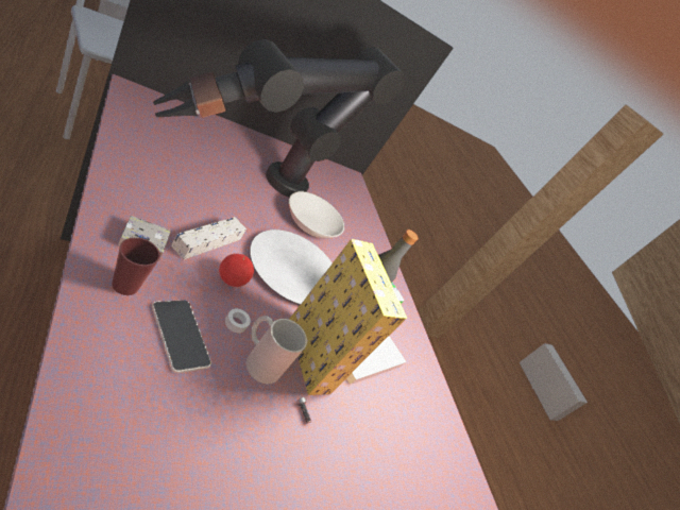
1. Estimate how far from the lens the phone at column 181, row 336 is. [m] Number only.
0.91
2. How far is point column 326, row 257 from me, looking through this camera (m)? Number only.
1.33
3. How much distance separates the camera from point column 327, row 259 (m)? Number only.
1.33
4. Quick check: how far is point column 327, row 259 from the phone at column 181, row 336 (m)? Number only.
0.52
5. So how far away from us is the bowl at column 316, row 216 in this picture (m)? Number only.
1.48
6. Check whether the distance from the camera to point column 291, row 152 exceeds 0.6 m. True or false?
true
